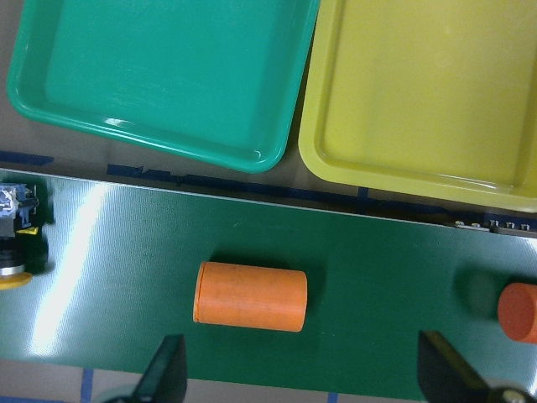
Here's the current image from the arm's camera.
left/right shift for the yellow-capped button at 17,243 - 20.3cm left
in-plane offset from the gripper axis to the yellow tray at 336,164 - 4.9cm right, 7.0cm up
fingertips to the green tray at 59,110 along approach axis - 20.2cm
the orange cylinder at 250,295 left/right of gripper - left
approach-axis distance from the jaw tips to the dark green conveyor belt at 377,253 - 16.1cm
fingers to the orange cylinder at 250,295 forward along the gripper's axis - 12.1cm
the green tray at 59,110 in-plane fingertip correction - 20.2cm left, 11.8cm up
